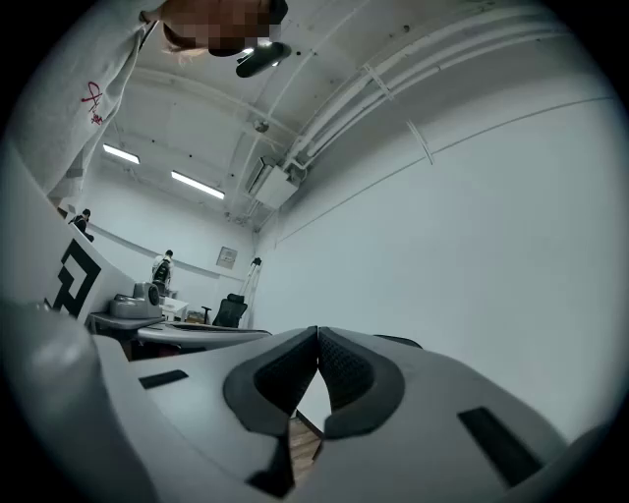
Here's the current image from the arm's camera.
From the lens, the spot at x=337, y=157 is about 193.6 centimeters away.
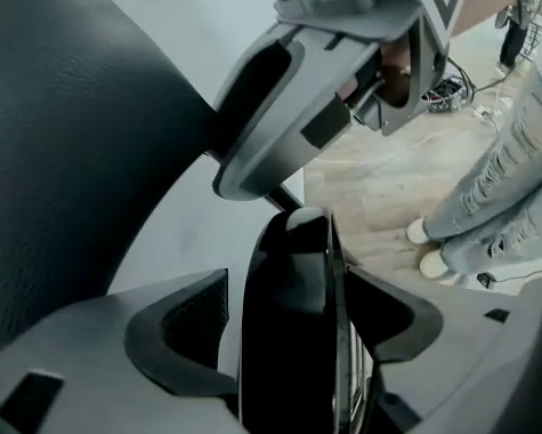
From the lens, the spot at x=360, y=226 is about 77.9 centimeters away.
